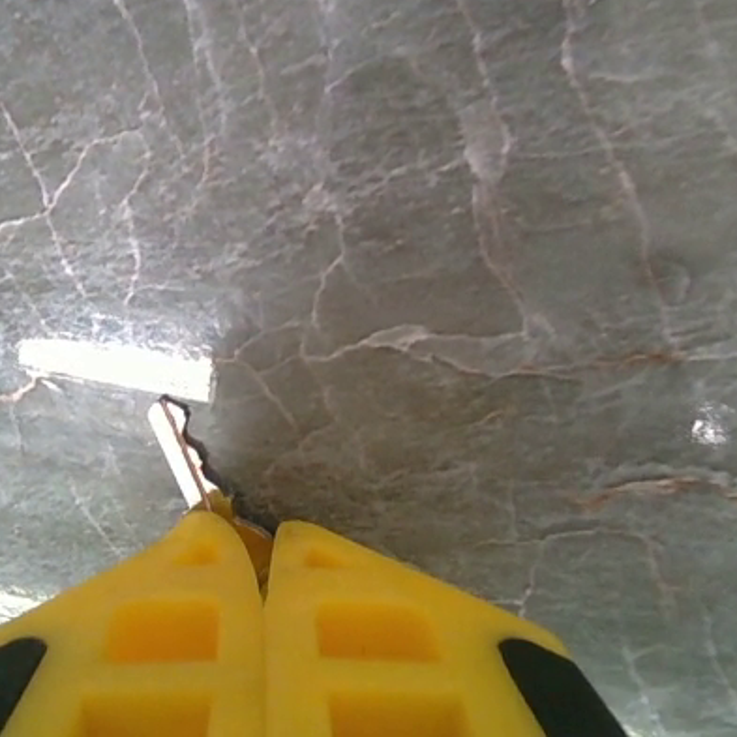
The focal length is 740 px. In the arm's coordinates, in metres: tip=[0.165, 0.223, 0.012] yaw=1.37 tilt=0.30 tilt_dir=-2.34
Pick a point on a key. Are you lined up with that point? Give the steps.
Key: pixel (175, 447)
Spot straight below the gripper: (275, 551)
Offset right in the picture: about -0.013 m
Offset up in the picture: about 0.014 m
Picture right, in the arm's axes = (cos(yaw), sin(yaw)) = (cos(1.37), sin(1.37)) = (0.199, 0.980)
Picture up, in the arm's axes = (-sin(yaw), cos(yaw)) = (-0.980, 0.199)
Move = offset right * picture right + offset up * picture up = -0.013 * (0.199, 0.980) + 0.014 * (-0.980, 0.199) = (-0.016, -0.010) m
New position = tip + move = (0.165, 0.223) + (-0.016, -0.010) = (0.149, 0.213) m
Distance to move = sqrt((-0.016)^2 + (-0.010)^2) = 0.019 m
Lined up (within 0.02 m)? 0.019 < 0.02, so yes
